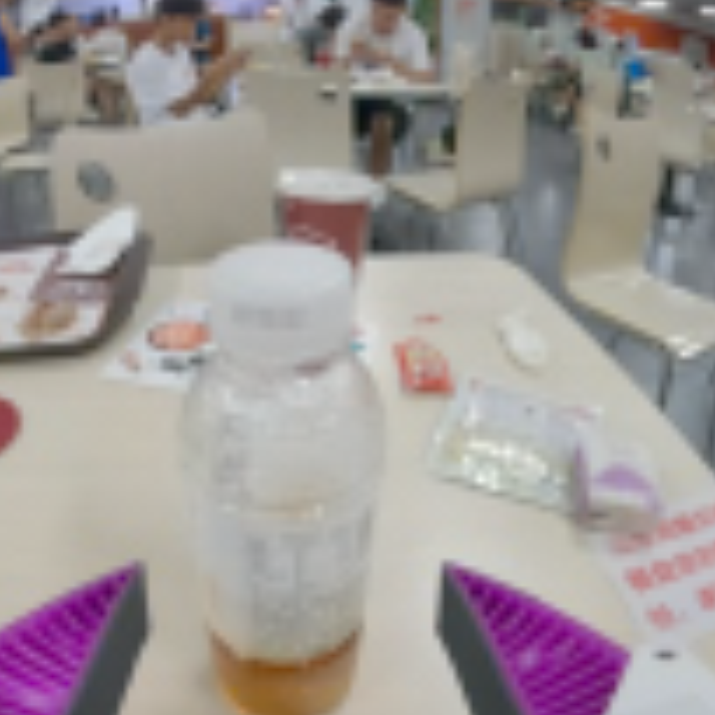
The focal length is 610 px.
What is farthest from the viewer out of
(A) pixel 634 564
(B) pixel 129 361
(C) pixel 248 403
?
(B) pixel 129 361

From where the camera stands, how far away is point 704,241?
363.4 centimetres

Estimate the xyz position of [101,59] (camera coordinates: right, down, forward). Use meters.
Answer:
(-1.959, -2.355, 4.103)

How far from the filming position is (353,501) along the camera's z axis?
0.591 ft

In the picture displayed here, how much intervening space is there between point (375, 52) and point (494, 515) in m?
2.669

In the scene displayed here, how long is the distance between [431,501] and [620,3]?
8930 mm

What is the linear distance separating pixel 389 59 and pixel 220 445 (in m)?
2.844

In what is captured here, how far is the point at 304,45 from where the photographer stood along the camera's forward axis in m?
4.145

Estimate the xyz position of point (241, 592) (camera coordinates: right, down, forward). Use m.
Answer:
(-0.037, 0.078, 0.190)

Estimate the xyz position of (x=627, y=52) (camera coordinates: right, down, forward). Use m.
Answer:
(3.050, -3.293, 5.644)

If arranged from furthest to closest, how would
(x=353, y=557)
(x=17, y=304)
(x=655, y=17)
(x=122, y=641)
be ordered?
1. (x=655, y=17)
2. (x=17, y=304)
3. (x=353, y=557)
4. (x=122, y=641)

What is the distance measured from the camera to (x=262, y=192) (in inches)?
37.84

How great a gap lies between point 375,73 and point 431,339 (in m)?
2.265

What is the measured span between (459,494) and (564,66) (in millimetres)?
6765

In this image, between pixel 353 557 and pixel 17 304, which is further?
pixel 17 304

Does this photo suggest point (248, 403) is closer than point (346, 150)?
Yes

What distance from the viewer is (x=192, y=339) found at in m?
0.534

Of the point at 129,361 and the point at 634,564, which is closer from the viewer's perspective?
the point at 634,564

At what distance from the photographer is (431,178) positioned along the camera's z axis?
2275 millimetres

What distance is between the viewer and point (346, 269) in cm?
16.7

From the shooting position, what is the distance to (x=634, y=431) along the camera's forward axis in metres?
0.451

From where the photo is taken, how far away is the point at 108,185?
33.96 inches

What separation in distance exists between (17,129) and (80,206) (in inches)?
118.83
